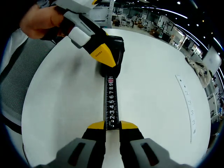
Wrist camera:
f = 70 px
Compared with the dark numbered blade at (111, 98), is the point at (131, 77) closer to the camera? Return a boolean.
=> False
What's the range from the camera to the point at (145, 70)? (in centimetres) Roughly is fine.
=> ~21 centimetres
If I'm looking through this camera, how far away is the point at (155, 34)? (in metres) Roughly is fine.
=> ~2.96 metres
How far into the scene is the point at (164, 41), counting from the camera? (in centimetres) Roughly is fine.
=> ~297 centimetres
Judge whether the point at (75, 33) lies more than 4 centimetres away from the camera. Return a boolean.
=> True
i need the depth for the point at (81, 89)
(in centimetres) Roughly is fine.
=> ~15 centimetres
